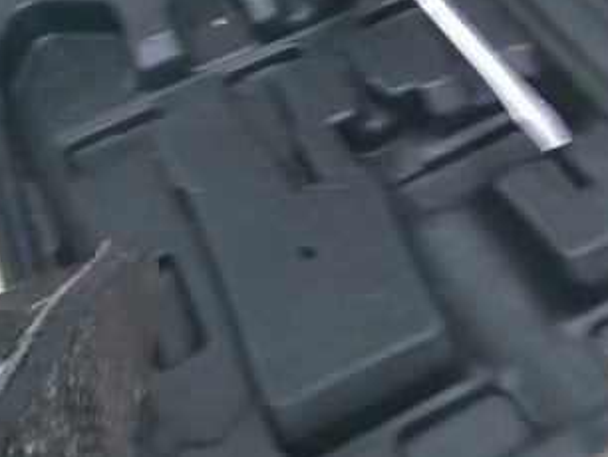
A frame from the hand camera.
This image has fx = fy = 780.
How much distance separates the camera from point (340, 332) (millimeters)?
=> About 161 millimeters
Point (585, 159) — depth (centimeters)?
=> About 17.0 centimeters
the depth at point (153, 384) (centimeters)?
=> About 17.3 centimeters
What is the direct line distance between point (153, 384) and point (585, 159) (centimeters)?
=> About 10.7 centimeters
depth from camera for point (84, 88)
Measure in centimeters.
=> About 23.1 centimeters
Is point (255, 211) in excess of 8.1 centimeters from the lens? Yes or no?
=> Yes
